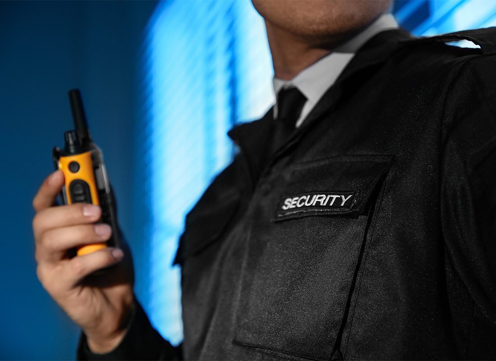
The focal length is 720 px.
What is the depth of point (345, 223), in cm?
65.4
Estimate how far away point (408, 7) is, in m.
0.906
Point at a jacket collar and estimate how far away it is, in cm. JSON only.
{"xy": [327, 102], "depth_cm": 74.8}
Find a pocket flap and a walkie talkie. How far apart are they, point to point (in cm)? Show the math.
Pocket flap: pixel (331, 186), depth ≈ 67.9 cm
Walkie talkie: pixel (84, 172), depth ≈ 80.8 cm
Difference across the image ≈ 26.1 cm
Depth difference = 80.8 - 67.9 = 12.9 cm
Straight-line distance = √(difference across the image² + depth difference²) = √(26.1² + 12.9²) = 29.1 cm
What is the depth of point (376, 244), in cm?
63.6
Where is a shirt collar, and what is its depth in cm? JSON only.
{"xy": [332, 64], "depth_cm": 80.5}
